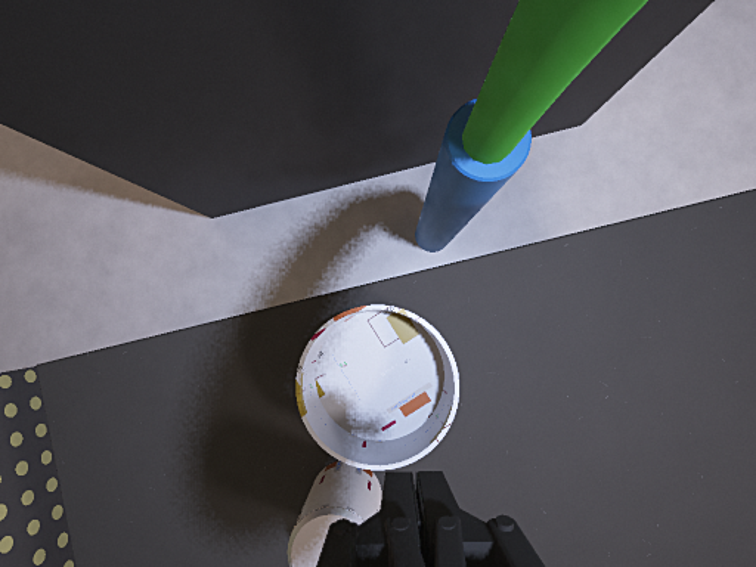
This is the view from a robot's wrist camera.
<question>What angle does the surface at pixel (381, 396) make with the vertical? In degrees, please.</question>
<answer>90</answer>
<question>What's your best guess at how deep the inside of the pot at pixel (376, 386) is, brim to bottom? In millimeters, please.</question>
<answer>61</answer>
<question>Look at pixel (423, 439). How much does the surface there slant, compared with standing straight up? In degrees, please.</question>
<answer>3</answer>
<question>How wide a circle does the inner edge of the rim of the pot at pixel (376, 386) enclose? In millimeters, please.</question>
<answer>141</answer>
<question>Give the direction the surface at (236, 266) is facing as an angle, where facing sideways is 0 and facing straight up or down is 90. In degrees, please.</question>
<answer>90</answer>
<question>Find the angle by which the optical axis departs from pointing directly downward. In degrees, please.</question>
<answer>3</answer>
